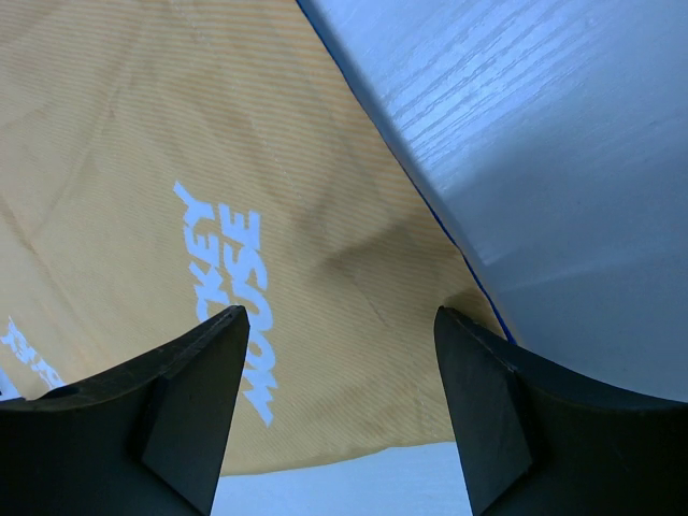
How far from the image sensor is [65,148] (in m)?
0.230

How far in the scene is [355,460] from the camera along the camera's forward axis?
0.667 ft

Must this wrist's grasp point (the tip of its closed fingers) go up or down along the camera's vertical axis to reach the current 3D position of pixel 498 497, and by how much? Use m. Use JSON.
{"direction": "down", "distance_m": 0.031}

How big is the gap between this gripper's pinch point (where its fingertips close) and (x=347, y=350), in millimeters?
30

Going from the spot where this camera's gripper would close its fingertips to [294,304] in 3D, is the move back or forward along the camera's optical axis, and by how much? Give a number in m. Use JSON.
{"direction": "forward", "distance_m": 0.031}

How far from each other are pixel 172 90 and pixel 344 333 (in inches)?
4.72

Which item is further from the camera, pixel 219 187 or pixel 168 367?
pixel 219 187

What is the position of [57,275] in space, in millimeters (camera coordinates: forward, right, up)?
(302, -203, -14)

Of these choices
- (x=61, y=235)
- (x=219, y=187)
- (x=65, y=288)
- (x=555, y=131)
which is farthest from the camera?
(x=65, y=288)

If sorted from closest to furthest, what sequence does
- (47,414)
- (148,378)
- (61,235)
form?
(47,414)
(148,378)
(61,235)

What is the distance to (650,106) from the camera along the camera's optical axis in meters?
0.095

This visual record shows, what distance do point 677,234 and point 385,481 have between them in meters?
0.158

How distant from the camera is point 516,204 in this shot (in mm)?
119

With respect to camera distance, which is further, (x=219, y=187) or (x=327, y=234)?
(x=219, y=187)

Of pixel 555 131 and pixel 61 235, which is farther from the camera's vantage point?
pixel 61 235

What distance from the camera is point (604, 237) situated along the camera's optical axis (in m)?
0.110

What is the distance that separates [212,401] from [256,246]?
0.261ft

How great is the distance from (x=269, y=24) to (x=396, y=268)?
9.0 centimetres

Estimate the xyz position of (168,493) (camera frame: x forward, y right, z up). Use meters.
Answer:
(0.085, -0.035, -0.048)

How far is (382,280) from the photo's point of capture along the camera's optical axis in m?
0.150

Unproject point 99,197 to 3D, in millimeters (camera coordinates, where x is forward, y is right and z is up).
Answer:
(230, -132, 32)

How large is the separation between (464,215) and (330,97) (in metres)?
0.056

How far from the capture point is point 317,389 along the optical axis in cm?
19.3

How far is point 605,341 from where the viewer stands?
11.9cm

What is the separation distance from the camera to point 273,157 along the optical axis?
15.5cm

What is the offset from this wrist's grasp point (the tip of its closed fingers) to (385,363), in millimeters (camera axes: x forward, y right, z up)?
(16, 17, -21)

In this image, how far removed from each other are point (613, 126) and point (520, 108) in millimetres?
22
